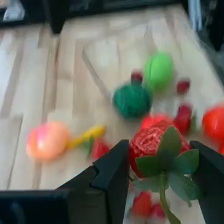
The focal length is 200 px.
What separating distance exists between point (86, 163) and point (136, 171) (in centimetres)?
22.6

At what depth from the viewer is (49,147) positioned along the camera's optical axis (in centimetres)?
29.8

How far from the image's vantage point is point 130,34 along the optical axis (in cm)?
47.1

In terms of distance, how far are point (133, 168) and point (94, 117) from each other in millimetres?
264

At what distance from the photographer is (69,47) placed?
473mm

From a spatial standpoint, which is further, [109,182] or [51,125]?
[51,125]

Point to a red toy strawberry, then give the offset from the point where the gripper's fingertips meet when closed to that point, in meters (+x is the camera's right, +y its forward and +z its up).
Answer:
[154,144], offset (-0.006, -0.016, 0.005)

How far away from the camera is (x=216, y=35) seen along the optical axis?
1.893 feet

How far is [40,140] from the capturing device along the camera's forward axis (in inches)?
11.80

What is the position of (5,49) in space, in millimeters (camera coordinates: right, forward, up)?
(-240, 499, 143)

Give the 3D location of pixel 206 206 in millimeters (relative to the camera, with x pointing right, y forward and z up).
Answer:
(39, 78, -39)

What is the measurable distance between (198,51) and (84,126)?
0.923 feet

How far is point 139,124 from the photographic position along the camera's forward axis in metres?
0.33

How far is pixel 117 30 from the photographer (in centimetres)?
48.7

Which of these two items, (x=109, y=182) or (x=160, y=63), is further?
(x=160, y=63)

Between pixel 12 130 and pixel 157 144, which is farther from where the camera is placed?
pixel 12 130

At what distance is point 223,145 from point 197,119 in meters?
0.07

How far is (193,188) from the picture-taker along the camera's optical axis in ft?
0.28
